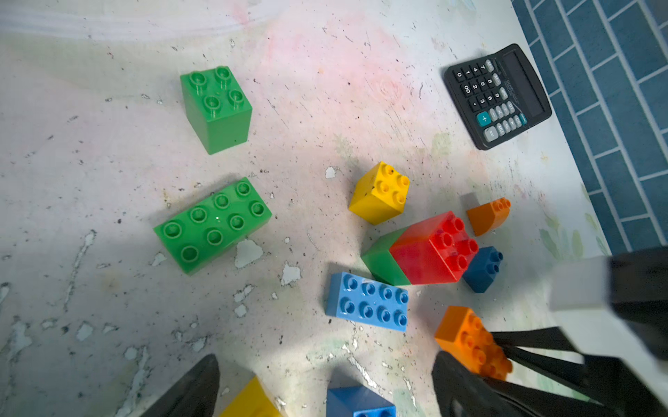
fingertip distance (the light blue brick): 3.5 inches.
